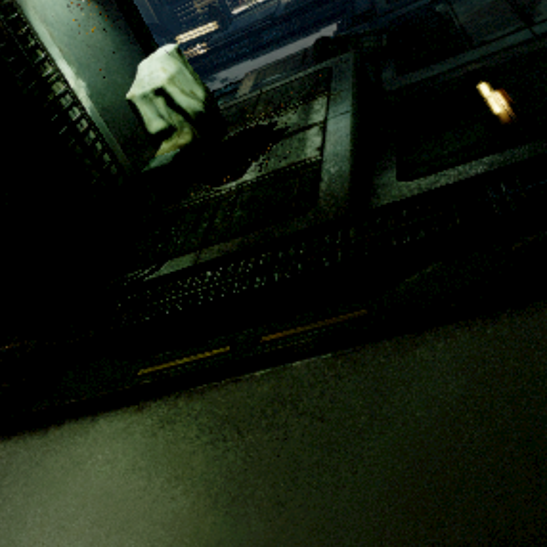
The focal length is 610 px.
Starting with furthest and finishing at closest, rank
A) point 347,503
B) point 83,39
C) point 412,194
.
point 83,39 > point 412,194 > point 347,503

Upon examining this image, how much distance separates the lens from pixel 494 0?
7832mm

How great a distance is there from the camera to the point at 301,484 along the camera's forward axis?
2.47m

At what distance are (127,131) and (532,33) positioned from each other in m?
4.51

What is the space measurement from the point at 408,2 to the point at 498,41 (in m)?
3.38

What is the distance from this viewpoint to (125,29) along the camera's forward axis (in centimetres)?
654

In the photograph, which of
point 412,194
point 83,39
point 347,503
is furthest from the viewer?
point 83,39

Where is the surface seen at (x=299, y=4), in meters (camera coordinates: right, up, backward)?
(0.59, 6.12, -13.35)

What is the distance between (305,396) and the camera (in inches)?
111

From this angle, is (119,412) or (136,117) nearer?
(119,412)

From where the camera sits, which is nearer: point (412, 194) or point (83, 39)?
point (412, 194)

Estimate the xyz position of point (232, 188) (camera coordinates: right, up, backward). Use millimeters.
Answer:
(-337, 721, -5028)

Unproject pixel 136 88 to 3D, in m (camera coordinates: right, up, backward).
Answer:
(-1.30, 1.77, -5.69)

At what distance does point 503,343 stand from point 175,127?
13.2ft

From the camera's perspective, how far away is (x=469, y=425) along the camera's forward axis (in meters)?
2.33

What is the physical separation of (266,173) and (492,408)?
307 centimetres

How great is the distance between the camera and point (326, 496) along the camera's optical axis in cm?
238

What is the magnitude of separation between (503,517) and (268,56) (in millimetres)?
12603

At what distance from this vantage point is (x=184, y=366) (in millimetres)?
3339

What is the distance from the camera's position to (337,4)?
1284cm

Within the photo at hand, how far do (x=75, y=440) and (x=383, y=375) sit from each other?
170cm

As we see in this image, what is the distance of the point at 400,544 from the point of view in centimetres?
211
